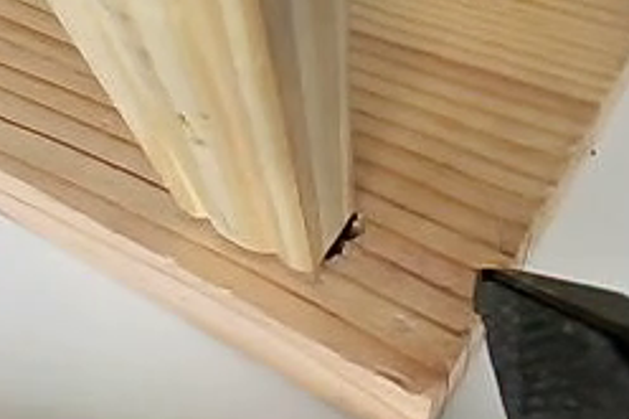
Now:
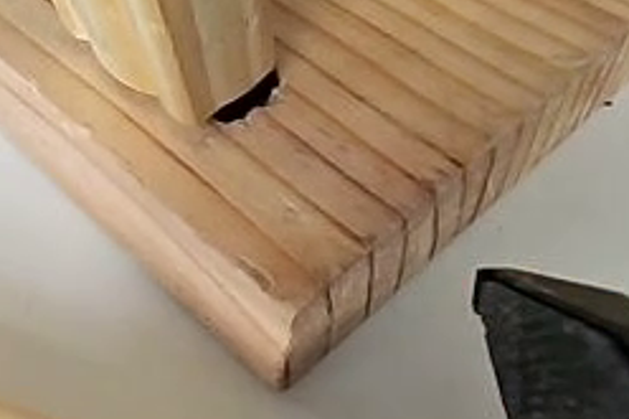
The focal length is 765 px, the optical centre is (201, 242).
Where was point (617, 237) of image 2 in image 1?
[614, 281]
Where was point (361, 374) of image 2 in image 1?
out of view
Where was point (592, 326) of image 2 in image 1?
on the gripper
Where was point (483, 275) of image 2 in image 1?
on the gripper
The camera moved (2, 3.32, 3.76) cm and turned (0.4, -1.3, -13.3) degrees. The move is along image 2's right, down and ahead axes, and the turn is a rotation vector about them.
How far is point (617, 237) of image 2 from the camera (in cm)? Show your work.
Match in image 1: (614, 281)
Lens distortion: small
With the camera's turn undone = (614, 281) rotated by (-0.4, 1.3, 13.3) degrees = (616, 384)
Shift in y = 384 - 237 = 147 px
Pixels from centre = 384 - 242 = 142 px
Depth = (focal length × move down - pixels from centre × move ahead) / shift = (765 × 3.32 - 142 × 3.76) / 147 = (2539.8 - 533.92) / 147 = 2005.88 / 147 = 13.6 cm
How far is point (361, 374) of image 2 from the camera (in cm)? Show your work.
Match in image 1: out of view, so can't triangulate
Estimated depth ≈ 12.6 cm
